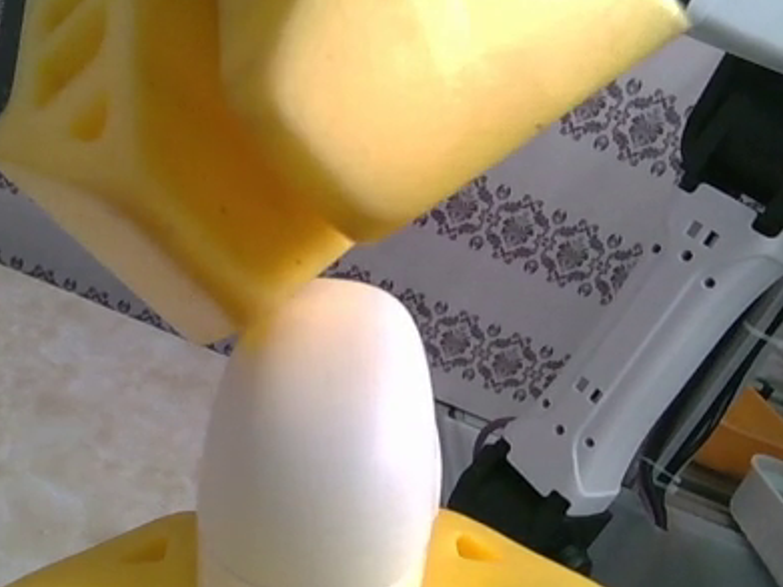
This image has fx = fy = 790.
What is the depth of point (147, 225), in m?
0.059
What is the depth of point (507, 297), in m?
0.783
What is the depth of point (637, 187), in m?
0.732
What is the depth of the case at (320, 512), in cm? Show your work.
Real size ≈ 2.1 cm
Edges: (197, 512), (437, 512)
Size in pixels = 437 - 197 = 240 px
Depth = focal length * real size / size in pixels = 790 * 2.1 / 240 = 6.9 cm
